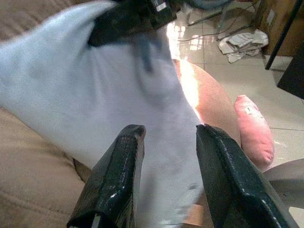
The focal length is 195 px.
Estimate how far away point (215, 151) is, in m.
0.07
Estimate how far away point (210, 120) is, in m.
0.57
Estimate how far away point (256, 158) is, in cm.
57.9
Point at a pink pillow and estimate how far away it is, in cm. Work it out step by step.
Location: (253, 130)
Endpoints: (249, 98), (262, 169)
Size in the image = √((262 - 249)² + (169 - 98)²) = 72 px
Real size ≈ 24.8 cm
Distance = focal length · real size / size in the image = 195 · 24.8 / 72 = 67.2 cm
